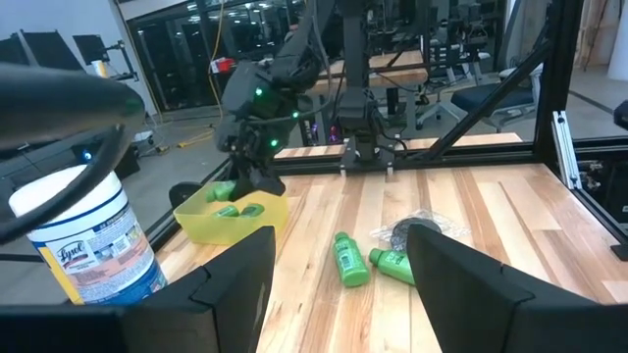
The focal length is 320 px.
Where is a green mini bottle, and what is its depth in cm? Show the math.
Pixel: (354, 273)
Endpoints: (337, 263), (360, 255)
Size in pixels = √((360 - 337)² + (263 - 255)²) = 24 px
Real size ≈ 3.5 cm
Depth = focal length × real size / size in pixels = 320 × 3.5 / 24 = 46.7 cm
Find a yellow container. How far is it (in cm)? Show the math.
Pixel: (210, 229)
Endpoints: (174, 211), (285, 219)
Size in pixels = √((285 - 174)² + (219 - 211)²) = 111 px
Real size ≈ 20.4 cm
Depth = focal length × real size / size in pixels = 320 × 20.4 / 111 = 58.8 cm
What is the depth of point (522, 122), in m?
2.281
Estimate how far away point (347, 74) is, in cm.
66.2
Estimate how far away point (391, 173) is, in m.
0.721
